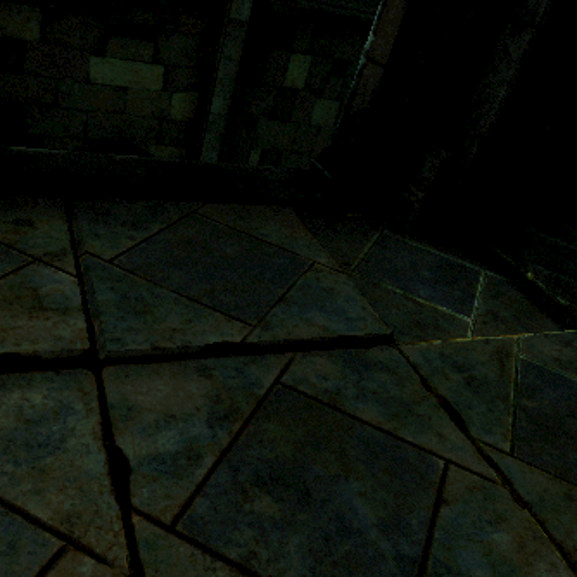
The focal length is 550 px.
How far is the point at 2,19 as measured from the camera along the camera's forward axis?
9.39m

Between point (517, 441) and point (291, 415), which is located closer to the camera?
point (291, 415)

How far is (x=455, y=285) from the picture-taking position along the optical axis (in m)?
2.48

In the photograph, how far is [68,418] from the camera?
1296mm

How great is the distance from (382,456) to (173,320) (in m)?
0.70

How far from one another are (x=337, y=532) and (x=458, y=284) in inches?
58.8

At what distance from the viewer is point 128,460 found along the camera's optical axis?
1.26 m

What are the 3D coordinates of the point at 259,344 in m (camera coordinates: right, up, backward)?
(-0.09, -0.17, -1.69)

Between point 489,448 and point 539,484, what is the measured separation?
15cm

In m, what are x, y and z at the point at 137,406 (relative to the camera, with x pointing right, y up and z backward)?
(-0.39, -0.30, -1.39)

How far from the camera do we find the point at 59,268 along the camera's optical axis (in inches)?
66.3

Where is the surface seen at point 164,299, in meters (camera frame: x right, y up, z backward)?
(-0.40, -0.04, -1.72)

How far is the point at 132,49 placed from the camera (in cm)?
1062

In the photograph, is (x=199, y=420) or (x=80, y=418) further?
(x=199, y=420)

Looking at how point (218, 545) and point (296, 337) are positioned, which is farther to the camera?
point (296, 337)

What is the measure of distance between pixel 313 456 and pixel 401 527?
0.84ft

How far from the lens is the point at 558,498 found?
1565 millimetres

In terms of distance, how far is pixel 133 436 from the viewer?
1313 millimetres

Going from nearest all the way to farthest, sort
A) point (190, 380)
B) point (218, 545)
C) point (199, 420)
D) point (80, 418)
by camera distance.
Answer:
point (218, 545) → point (80, 418) → point (199, 420) → point (190, 380)

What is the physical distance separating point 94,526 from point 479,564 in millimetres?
861

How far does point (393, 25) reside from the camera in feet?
9.88

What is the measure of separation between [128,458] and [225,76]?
449 inches

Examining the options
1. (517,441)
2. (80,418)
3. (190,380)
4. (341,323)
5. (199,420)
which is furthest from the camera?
(341,323)
